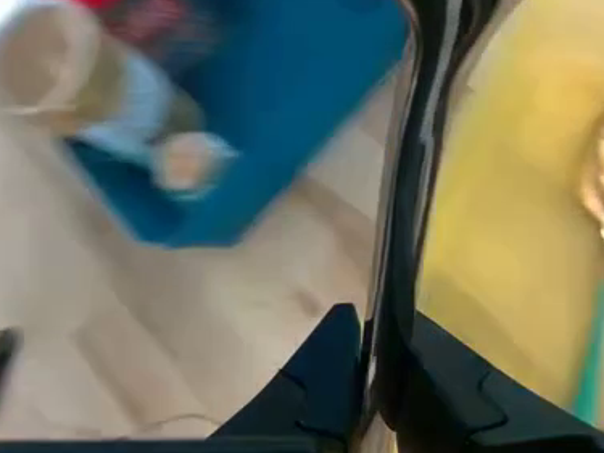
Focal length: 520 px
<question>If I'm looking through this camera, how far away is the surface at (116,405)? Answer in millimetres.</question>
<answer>Roughly 321 millimetres from the viewpoint.</answer>
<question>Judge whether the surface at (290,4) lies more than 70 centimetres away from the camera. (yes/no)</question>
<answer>No</answer>
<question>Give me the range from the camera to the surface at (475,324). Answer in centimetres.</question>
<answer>The surface at (475,324) sits about 26.0 centimetres away.</answer>
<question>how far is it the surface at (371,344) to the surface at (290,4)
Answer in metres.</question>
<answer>I get 0.302 metres.</answer>
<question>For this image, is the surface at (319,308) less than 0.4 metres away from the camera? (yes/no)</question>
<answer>Yes</answer>
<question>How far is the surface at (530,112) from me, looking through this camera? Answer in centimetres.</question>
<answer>Close to 27.4 centimetres.</answer>
